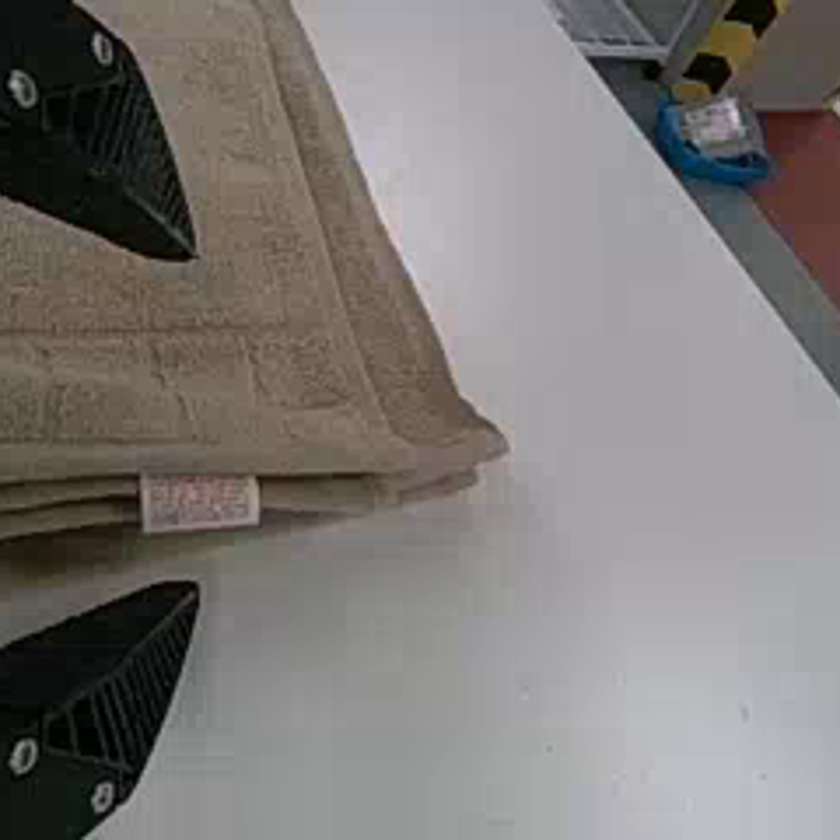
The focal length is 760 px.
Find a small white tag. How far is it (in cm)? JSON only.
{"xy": [190, 502], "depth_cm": 19.7}
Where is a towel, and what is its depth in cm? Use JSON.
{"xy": [71, 369], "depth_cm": 20.8}
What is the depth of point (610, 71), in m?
2.182
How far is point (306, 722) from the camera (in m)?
0.201
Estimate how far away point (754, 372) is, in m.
0.355
